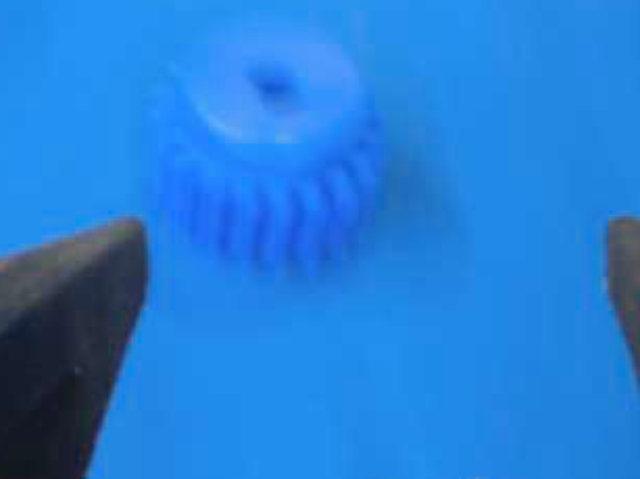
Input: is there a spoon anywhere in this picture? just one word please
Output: no
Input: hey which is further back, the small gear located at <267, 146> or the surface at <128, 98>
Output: My answer is the surface at <128, 98>.
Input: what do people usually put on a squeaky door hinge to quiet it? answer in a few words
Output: a bit of oil
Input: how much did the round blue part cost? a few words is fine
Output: can't tell from the photo
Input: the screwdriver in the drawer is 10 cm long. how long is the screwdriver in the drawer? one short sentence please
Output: the screwdriver is 10 cm long.
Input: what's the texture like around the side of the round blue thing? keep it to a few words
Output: ridged, like gear teeth
